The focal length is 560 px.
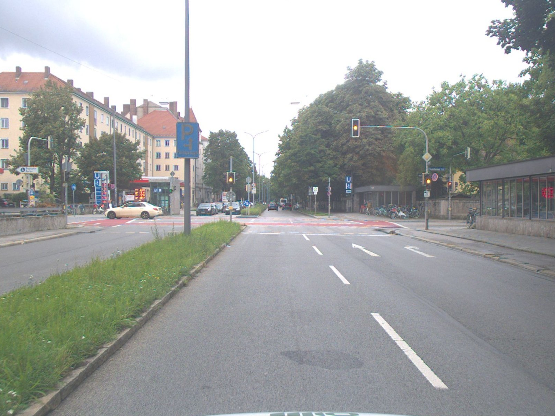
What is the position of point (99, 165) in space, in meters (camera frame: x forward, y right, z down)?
(74.06, -23.43, -5.40)

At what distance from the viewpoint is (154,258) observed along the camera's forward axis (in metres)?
11.3

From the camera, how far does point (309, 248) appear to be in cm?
1851

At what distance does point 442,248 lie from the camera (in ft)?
63.6

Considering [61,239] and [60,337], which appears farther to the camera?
[61,239]

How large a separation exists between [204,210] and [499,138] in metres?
32.4

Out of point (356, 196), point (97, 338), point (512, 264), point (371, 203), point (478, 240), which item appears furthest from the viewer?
point (356, 196)

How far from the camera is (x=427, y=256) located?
16.7 m

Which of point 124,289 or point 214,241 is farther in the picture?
point 214,241

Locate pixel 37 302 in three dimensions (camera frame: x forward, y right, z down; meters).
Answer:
(5.81, -2.47, 0.93)

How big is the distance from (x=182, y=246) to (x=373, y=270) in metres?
4.36

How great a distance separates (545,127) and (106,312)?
23.5 metres

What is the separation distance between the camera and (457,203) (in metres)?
51.3

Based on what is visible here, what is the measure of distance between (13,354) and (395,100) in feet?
246

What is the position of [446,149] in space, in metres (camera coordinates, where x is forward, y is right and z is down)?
(48.42, 14.65, -4.82)

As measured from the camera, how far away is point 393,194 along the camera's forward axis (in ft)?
196

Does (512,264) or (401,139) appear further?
(401,139)

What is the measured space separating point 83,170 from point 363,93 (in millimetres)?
38406

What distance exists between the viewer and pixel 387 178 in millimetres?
73685

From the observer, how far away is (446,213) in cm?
5128

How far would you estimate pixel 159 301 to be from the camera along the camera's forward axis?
792 cm

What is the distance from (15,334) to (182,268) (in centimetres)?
545

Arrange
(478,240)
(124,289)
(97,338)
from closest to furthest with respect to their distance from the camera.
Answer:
(97,338), (124,289), (478,240)
